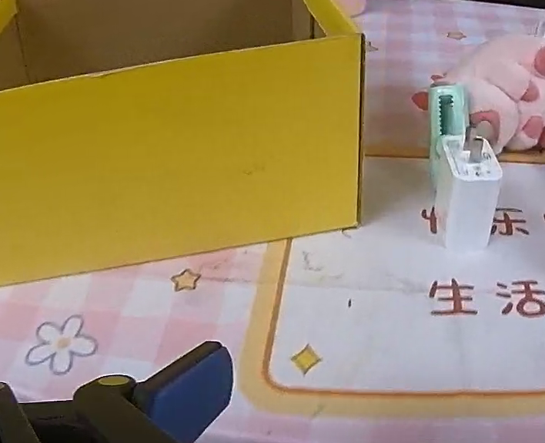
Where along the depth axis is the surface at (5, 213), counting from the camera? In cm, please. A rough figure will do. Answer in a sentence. The camera is 28 centimetres from the surface at (5, 213).
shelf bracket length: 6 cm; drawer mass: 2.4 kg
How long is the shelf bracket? The shelf bracket is 6 cm long.
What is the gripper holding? The gripper doesn't appear to be holding anything.
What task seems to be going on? Possibly putting tabletop items into a container
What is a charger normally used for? It is used to supply power to devices such as phones from a wall socket.
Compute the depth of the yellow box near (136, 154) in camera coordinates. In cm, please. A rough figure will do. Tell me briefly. Around 27 centimetres.
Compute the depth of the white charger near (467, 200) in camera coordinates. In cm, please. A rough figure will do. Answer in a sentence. I'd say 28 centimetres.
